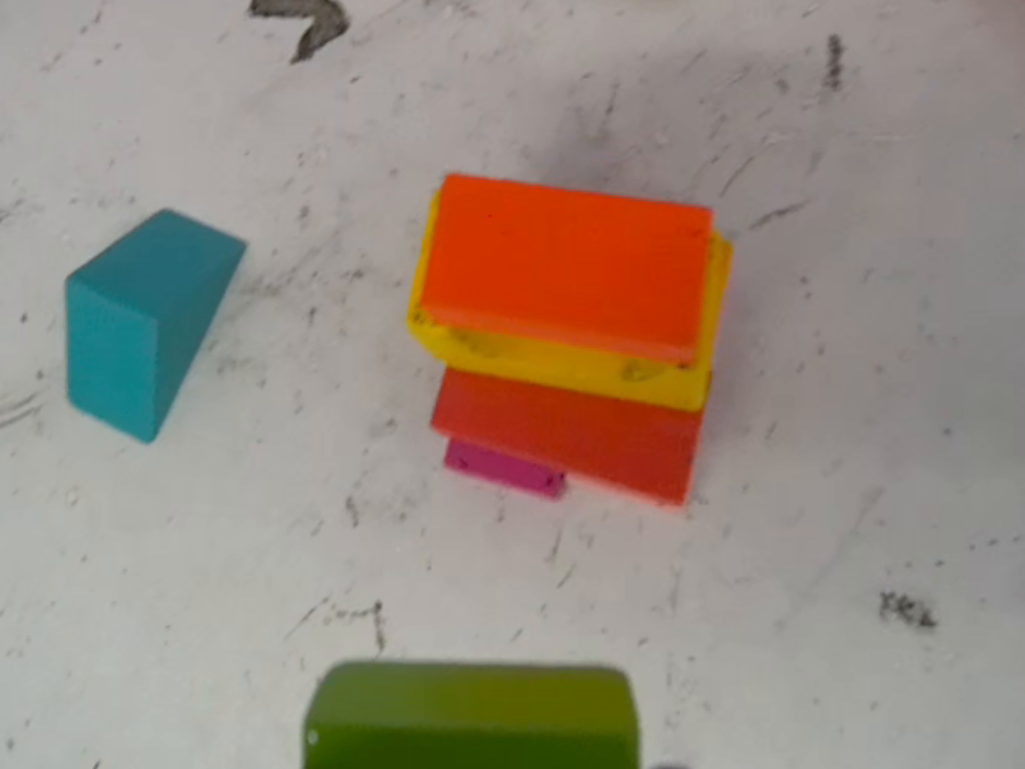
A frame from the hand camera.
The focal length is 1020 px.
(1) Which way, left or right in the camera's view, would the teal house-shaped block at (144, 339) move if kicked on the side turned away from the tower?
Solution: right
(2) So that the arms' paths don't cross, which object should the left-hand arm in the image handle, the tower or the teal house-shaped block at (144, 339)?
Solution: the teal house-shaped block
